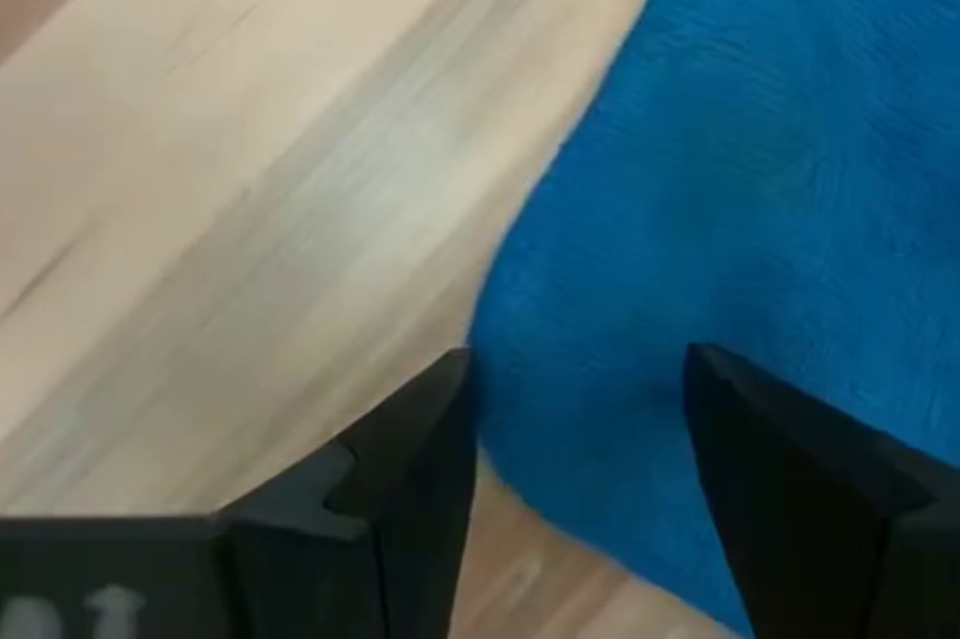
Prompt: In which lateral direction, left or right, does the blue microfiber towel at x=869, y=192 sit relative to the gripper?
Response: right

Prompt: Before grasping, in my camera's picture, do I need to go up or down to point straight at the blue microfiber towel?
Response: up

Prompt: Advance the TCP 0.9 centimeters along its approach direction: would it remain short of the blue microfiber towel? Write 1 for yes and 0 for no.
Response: 1

